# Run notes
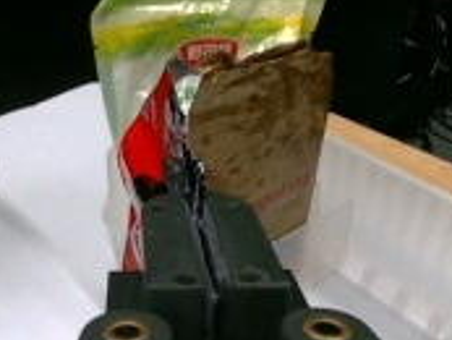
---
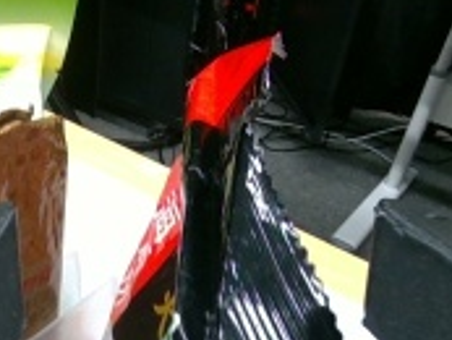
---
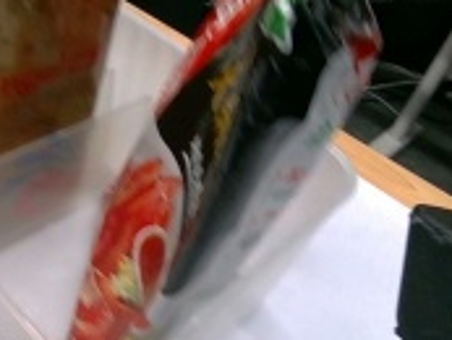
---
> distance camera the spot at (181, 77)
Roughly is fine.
0.23 metres.
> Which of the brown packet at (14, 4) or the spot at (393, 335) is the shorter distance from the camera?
The brown packet at (14, 4).
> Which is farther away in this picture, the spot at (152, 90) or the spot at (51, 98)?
The spot at (152, 90).
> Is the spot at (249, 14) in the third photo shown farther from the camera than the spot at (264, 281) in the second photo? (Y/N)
Y.
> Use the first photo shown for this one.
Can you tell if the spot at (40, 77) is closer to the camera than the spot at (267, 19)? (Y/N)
N.
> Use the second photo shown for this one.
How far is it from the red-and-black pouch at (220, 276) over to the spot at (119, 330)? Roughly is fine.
0.14 metres.
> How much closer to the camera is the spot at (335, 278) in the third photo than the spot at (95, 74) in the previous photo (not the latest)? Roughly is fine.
1.42 metres.
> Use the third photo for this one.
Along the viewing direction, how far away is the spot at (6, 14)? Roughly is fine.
0.19 metres.
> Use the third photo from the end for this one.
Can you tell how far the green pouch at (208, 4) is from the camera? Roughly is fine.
0.37 metres.
